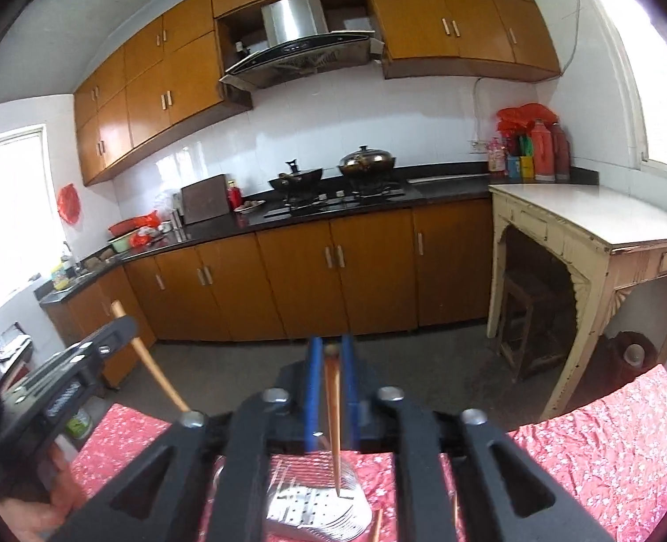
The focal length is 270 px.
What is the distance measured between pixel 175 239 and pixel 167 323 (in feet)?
2.058

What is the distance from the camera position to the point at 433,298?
4.374ft

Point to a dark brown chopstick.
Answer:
(334, 412)

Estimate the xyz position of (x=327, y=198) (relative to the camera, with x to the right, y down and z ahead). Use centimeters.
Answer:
(-3.0, -37.5, 136.9)

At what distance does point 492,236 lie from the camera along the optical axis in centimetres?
114.6

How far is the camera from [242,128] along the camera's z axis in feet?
5.278

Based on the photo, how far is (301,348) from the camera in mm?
1537

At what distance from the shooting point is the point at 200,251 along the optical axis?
1.370m

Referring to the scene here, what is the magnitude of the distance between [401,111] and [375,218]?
2.762 ft

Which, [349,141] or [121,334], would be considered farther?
[349,141]

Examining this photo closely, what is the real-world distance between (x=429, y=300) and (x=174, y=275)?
4.888 ft

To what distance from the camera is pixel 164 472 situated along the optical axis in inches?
1.85

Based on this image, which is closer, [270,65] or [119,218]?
[270,65]

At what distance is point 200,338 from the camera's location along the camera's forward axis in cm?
167.2

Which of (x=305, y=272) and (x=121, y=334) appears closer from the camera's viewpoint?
(x=121, y=334)

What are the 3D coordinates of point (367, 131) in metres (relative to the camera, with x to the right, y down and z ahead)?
(0.215, -0.877, 1.536)

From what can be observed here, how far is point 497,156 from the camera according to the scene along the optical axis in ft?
4.490

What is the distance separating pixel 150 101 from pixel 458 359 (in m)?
2.381
